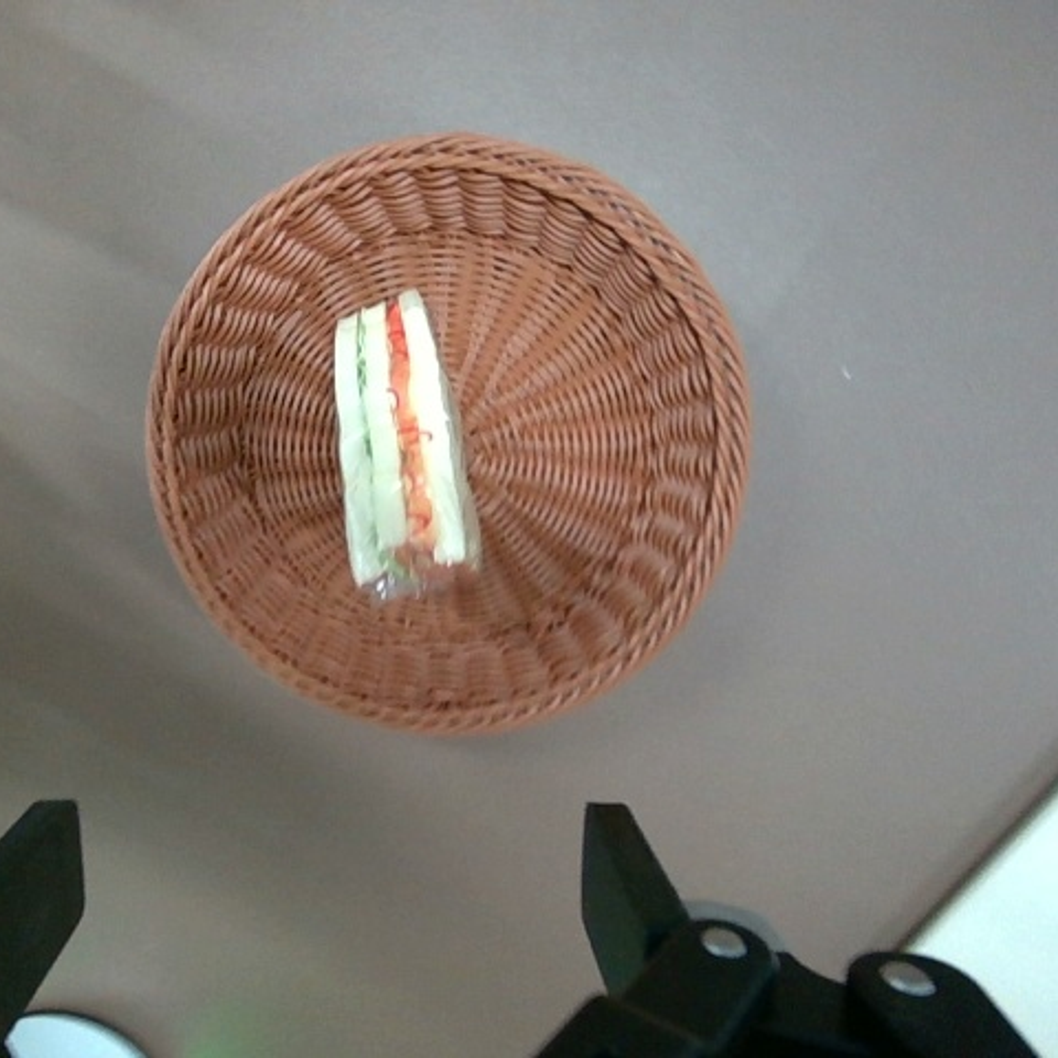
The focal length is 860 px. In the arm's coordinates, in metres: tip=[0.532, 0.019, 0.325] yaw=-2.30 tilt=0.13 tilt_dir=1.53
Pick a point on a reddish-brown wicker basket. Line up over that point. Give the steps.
Reddish-brown wicker basket: pixel (589, 351)
Spot straight below the gripper: (418, 548)
Offset right in the picture ≈ 0.080 m
Offset up in the picture ≈ 0.076 m
Picture right, in the arm's axes = (cos(yaw), sin(yaw)) = (cos(-2.30), sin(-2.30)) = (-0.666, -0.746)
Picture up, in the arm's axes = (-sin(yaw), cos(yaw)) = (0.746, -0.666)
Move = offset right × picture right + offset up × picture up = 0.080 × (-0.666, -0.746) + 0.076 × (0.746, -0.666) = (0.003, -0.110) m
Goal = tip + move = (0.532, 0.019) + (0.003, -0.110) = (0.535, -0.091) m
Length of the move = √(0.003² + (-0.110)²) = 0.110 m
Lined up already (within 0.02 m)? 0.110 ≥ 0.02, so no
